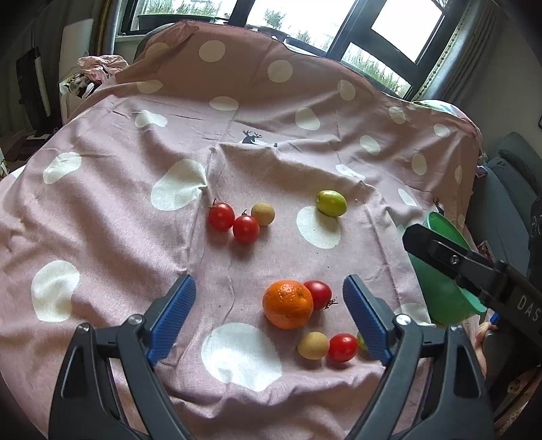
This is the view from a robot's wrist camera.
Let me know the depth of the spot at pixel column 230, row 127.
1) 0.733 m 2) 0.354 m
2

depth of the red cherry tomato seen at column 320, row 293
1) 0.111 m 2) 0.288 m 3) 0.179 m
3

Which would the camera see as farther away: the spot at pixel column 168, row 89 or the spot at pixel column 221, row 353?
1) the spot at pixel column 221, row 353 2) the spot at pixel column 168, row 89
2

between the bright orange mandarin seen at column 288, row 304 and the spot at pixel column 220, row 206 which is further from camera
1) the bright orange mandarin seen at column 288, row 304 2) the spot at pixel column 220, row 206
2

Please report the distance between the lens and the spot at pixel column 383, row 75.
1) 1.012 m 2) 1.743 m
1

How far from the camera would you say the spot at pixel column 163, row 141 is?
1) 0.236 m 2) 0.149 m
1

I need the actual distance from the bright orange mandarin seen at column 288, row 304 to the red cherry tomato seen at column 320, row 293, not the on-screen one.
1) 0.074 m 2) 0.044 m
2

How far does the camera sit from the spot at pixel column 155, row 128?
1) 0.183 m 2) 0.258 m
2

